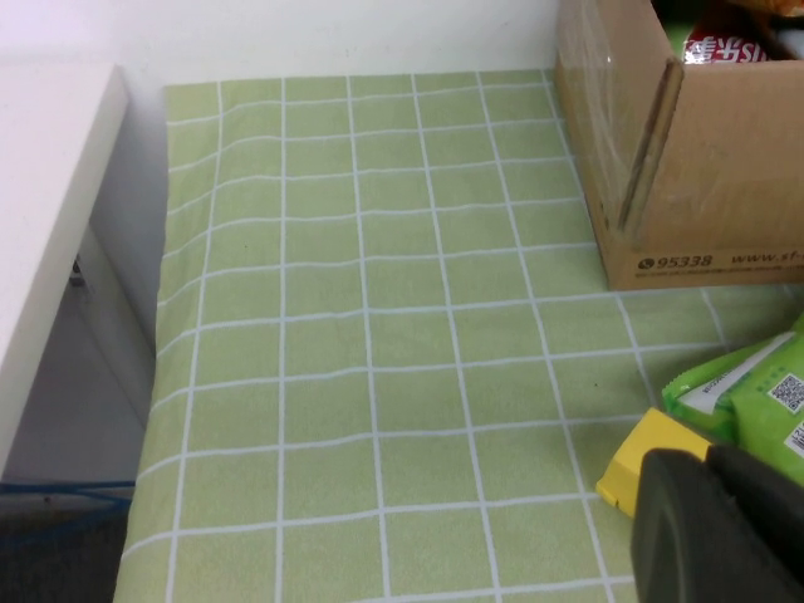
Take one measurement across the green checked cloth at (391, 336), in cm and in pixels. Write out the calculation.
Real size ≈ 35.8 cm
Edges: (156, 336), (765, 336)
Size in the image = 765 − 156 = 609 px
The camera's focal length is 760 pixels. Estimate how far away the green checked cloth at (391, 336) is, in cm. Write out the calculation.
Depth = focal length × real size / size in the image = 760 × 35.8 / 609 = 44.7 cm
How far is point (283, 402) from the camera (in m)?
0.412
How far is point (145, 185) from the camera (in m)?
0.692
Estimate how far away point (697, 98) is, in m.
0.337
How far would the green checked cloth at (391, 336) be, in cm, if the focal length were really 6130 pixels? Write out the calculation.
Depth = focal length × real size / size in the image = 6130 × 35.8 / 609 = 360.4 cm
